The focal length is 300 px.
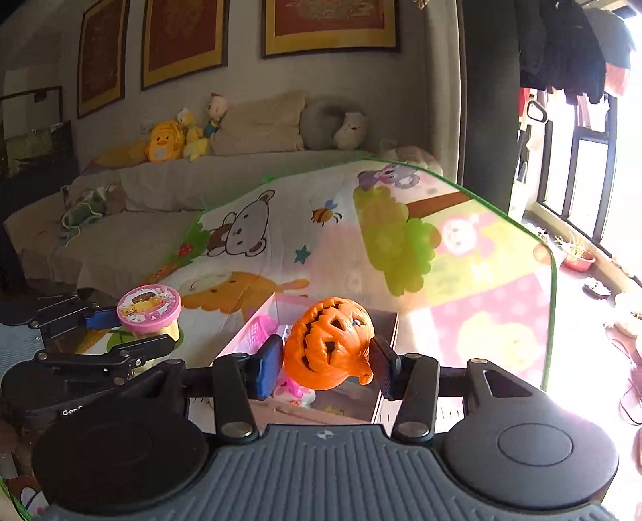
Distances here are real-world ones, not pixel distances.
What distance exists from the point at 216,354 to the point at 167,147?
152.3 cm

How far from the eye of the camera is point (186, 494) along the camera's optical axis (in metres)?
0.036

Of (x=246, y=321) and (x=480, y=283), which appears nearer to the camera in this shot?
(x=480, y=283)

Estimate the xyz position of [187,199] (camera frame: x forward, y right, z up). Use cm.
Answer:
(143.8, -72.8, 37.2)

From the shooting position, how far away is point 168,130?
145.1cm

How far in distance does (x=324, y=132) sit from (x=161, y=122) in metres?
1.103

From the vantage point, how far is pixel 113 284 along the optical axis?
0.967 m

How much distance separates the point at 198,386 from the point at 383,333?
1.213 feet

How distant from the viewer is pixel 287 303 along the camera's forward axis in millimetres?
471

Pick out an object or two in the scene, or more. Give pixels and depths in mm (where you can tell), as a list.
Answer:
- orange pumpkin toy (329, 341): 121 mm
- tub (149, 310)

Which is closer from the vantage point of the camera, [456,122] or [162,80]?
[456,122]

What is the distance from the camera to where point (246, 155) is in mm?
1277

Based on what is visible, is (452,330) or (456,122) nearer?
(452,330)

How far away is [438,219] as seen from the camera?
0.550 metres

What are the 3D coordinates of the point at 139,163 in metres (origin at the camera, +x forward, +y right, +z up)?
(1.504, -1.149, 0.657)

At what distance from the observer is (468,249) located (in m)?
0.505

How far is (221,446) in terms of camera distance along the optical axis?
5.2 centimetres

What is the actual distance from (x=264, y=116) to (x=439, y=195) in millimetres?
1069
